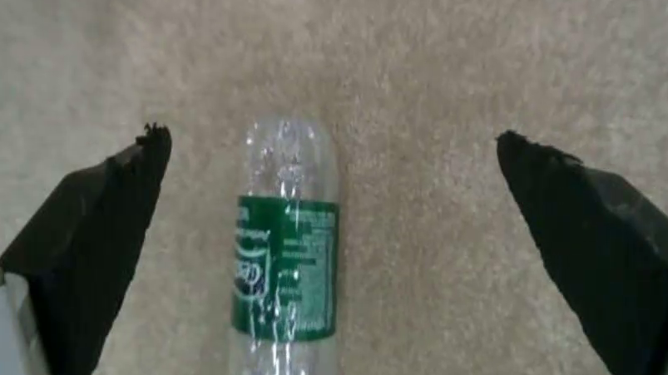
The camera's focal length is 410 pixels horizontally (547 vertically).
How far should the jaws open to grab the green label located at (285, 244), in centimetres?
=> Around 5.2 centimetres across.
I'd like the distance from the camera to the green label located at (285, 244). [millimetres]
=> Its depth is about 202 millimetres.
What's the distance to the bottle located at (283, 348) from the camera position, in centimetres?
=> I'd estimate 20.1 centimetres.
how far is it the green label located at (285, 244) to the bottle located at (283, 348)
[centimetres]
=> My estimate is 3.9 centimetres.
